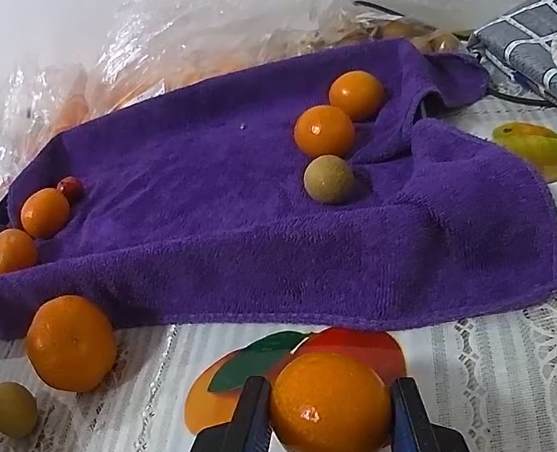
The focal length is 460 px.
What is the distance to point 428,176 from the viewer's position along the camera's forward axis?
0.507 feet

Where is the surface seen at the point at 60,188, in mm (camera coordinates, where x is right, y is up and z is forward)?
(-171, 33, 329)

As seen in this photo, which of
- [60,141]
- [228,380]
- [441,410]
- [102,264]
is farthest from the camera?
[60,141]

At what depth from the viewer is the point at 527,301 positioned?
0.142 meters

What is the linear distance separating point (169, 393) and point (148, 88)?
1.006 feet

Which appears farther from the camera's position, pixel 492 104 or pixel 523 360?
pixel 492 104

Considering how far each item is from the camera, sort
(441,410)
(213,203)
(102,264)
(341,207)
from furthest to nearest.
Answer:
(213,203), (341,207), (102,264), (441,410)

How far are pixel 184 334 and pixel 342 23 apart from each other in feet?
0.894

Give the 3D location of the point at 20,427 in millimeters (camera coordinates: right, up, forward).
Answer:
(-120, -86, 168)

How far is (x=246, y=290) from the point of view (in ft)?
0.585

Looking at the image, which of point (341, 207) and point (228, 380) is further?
point (341, 207)

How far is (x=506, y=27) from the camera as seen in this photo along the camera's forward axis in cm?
26.2

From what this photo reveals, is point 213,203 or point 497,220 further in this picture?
point 213,203

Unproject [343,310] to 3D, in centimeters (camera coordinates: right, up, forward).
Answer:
(2.4, -3.1, 16.4)

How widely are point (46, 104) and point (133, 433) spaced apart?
0.392 m

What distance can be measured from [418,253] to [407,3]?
0.854 ft

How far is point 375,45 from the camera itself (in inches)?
11.90

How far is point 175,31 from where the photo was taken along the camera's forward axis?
15.22 inches

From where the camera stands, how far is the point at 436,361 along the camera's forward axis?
0.464ft

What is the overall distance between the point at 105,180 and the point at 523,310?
0.314m

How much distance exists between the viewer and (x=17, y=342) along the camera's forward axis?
234mm

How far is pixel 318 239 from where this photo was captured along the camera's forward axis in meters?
0.160

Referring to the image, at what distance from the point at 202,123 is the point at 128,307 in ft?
0.645
